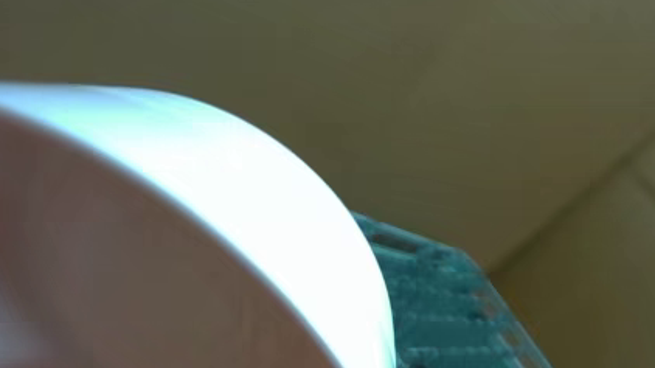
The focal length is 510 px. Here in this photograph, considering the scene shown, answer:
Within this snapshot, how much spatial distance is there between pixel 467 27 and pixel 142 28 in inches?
15.09

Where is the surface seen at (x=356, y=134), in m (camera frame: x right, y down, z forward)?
(0.041, -0.068, 0.697)

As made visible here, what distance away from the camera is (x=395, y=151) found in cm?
75.5

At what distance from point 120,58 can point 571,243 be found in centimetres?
101.3

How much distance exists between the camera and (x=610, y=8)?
2.343 ft

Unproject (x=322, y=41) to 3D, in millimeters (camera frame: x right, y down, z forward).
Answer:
(-4, -159, 574)

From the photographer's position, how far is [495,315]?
0.909m

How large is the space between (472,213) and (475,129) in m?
0.238

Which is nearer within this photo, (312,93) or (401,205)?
(312,93)

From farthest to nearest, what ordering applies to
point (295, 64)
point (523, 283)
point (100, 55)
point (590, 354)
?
point (523, 283) > point (590, 354) > point (295, 64) > point (100, 55)

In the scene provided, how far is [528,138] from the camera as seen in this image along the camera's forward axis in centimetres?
86.8

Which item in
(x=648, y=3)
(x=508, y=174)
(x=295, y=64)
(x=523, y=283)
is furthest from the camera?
(x=523, y=283)

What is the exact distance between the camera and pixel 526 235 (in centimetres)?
114.8

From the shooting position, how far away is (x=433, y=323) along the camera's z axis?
2.567ft

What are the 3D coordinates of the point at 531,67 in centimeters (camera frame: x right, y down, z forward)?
(31.0, -17.7, 73.9)

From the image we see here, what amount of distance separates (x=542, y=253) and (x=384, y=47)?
0.778 m

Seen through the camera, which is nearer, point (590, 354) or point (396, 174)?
point (396, 174)

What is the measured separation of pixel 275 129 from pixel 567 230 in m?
0.819

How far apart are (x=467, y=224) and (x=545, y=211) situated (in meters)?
0.238

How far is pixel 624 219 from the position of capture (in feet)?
3.467

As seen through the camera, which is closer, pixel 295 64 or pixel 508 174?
pixel 295 64

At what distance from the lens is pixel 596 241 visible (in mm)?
1083

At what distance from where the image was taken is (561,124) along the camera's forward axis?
0.876 meters
